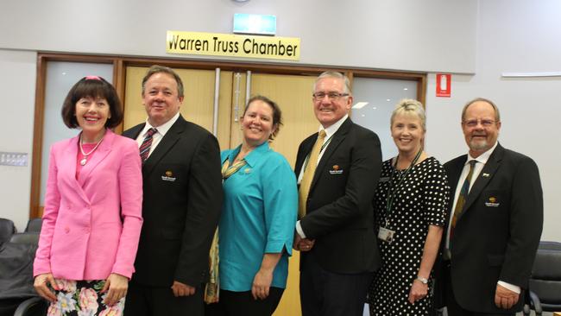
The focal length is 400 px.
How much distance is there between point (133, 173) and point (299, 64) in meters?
2.73

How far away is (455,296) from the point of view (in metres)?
2.06

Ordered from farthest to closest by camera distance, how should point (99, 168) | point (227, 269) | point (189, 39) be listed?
point (189, 39) > point (227, 269) > point (99, 168)

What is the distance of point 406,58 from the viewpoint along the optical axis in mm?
4066

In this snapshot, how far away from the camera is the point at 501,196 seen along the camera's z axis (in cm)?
201

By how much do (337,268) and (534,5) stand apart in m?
3.85

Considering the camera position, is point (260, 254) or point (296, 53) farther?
point (296, 53)

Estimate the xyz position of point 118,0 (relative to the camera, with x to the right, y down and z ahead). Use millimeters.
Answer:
(-1558, -1516, 3898)

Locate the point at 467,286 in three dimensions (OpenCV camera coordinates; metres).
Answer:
(0.93, 0.64, 2.02)

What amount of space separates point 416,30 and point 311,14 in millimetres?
1082

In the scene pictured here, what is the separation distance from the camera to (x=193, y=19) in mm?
3926

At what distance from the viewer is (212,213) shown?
169cm

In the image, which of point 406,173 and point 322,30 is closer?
point 406,173

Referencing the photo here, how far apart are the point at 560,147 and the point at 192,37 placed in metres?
3.80

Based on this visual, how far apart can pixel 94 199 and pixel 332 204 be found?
1.00 metres

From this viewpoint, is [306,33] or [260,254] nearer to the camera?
[260,254]

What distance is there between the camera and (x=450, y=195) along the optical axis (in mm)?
2217

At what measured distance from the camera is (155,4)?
3912 millimetres

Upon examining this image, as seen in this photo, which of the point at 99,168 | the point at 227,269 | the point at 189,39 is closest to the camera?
the point at 99,168

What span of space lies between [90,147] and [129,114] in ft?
8.63

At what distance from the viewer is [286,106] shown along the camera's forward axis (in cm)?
414

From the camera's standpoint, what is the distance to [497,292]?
6.34ft

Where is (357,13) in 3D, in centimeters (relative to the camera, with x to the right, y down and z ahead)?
(77, -144, 404)
